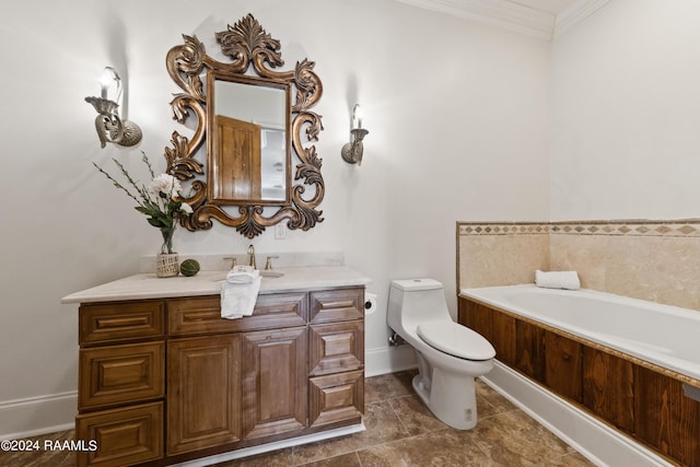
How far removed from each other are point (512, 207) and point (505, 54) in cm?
135

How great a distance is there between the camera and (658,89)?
1.80 m

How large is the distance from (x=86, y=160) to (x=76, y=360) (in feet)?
3.81

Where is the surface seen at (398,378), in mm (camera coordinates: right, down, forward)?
(371, 1110, 2029)

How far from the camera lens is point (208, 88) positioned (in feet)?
5.49

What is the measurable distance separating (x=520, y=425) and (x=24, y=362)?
9.28 feet

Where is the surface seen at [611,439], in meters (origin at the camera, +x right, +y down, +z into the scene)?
(1.25, 0.98, 1.27)

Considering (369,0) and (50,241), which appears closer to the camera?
(50,241)

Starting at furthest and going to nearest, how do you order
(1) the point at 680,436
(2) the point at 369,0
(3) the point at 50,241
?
1. (2) the point at 369,0
2. (3) the point at 50,241
3. (1) the point at 680,436

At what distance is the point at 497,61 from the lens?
232 cm

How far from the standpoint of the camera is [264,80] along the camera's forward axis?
176cm

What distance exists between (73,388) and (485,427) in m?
2.39

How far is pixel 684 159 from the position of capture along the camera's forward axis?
5.58 feet

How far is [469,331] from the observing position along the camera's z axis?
1.74 meters

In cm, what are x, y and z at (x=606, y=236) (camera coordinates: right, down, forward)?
(202, 3, 209)

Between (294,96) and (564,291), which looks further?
(564,291)

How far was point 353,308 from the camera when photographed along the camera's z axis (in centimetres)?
145

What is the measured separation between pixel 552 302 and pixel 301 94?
2569 mm

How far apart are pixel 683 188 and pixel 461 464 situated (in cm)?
217

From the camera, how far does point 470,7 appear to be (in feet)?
7.13

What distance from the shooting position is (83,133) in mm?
1530

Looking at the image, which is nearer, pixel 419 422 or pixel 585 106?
pixel 419 422

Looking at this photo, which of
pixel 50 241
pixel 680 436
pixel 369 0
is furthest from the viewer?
pixel 369 0
